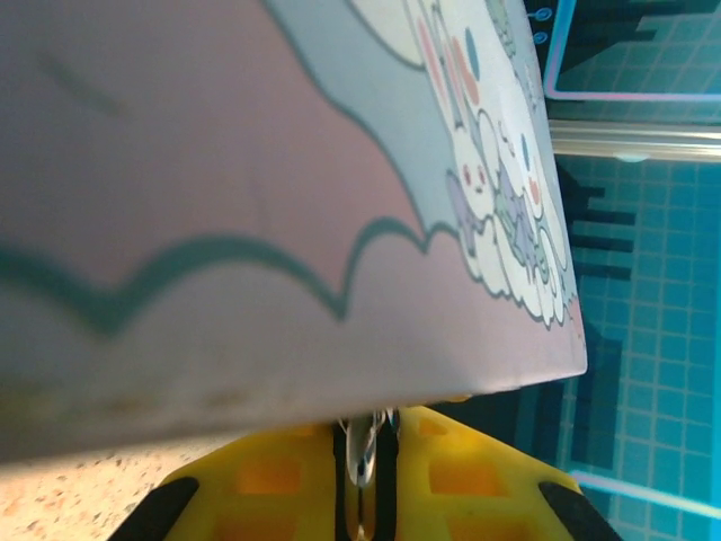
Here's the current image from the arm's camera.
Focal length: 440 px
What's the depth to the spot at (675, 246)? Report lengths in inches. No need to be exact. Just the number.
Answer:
25
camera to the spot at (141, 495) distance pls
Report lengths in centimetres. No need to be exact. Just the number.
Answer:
16
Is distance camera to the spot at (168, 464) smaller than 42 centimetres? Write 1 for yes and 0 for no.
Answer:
1
